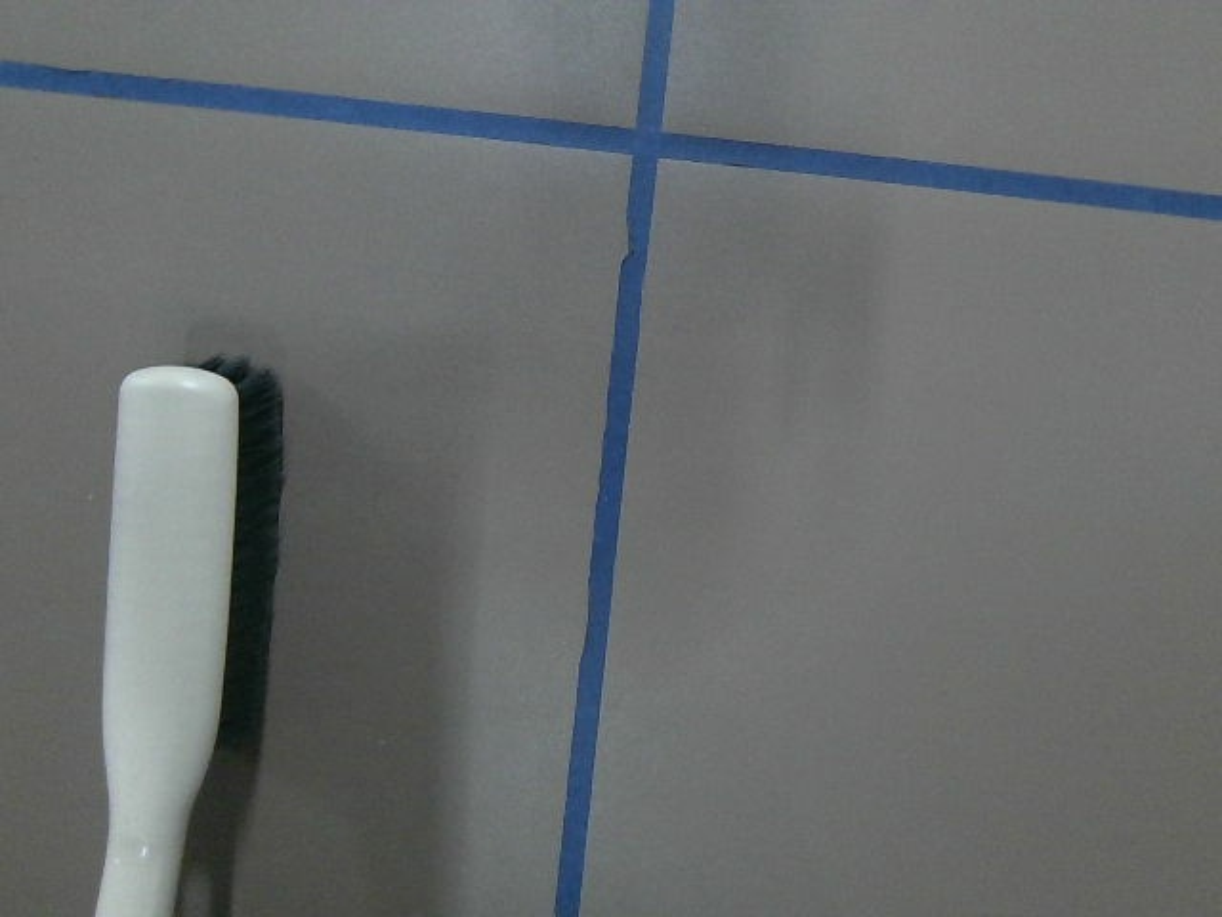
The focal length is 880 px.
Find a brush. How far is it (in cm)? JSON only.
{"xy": [197, 444], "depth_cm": 30.6}
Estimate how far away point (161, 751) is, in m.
0.306
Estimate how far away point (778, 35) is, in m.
0.338
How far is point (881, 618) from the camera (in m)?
0.354
